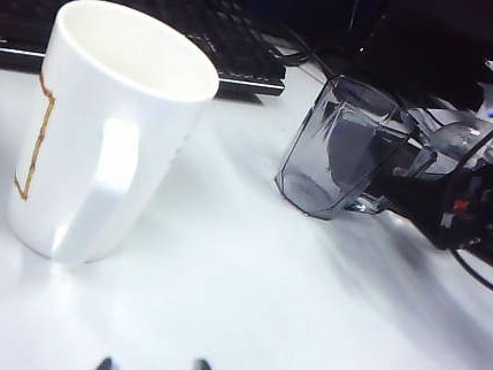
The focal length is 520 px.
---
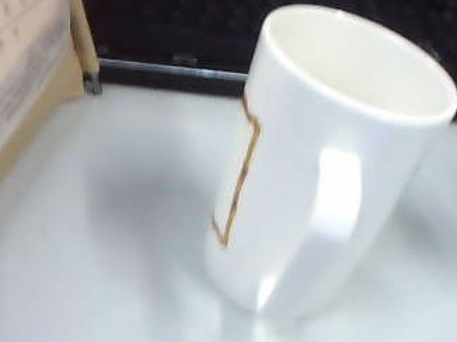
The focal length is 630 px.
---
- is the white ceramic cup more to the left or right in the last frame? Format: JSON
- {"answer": "right"}
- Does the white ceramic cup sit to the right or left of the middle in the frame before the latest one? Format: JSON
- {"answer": "left"}
